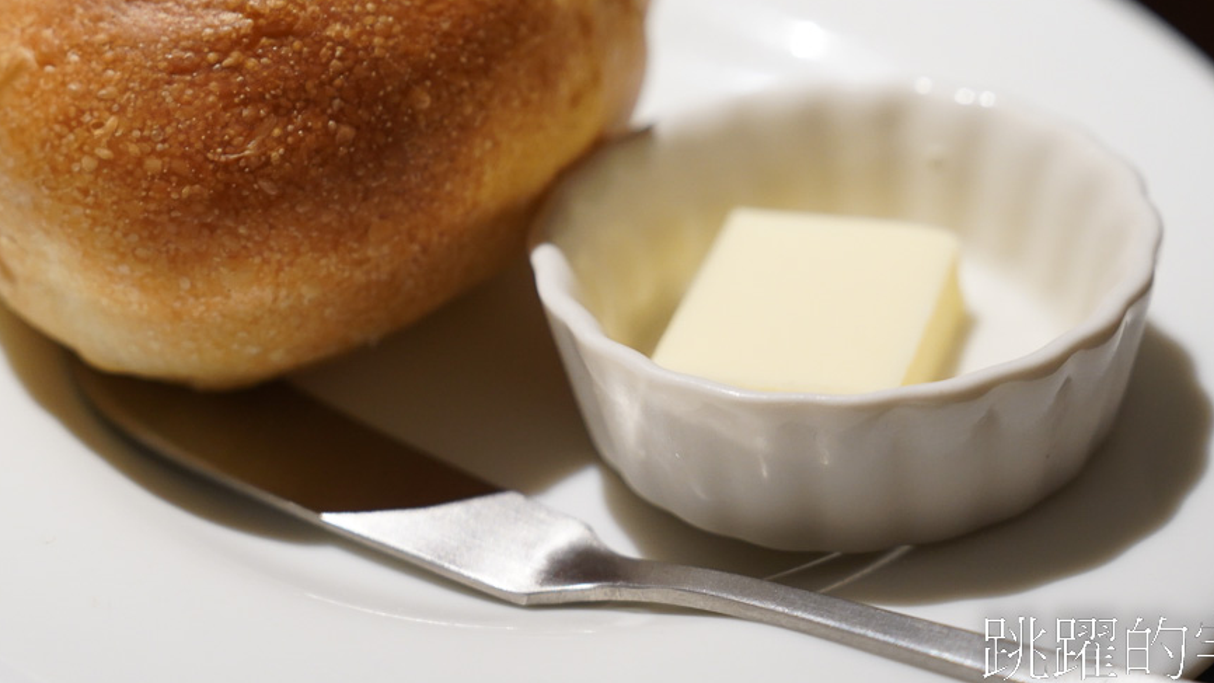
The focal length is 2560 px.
Give me the longest visible dimension of the butter pat.
about 1.2 in
Estimate the true distance between the butter pat seen at (817, 305) and the bread roll seen at (276, 38).
about 2.5 in
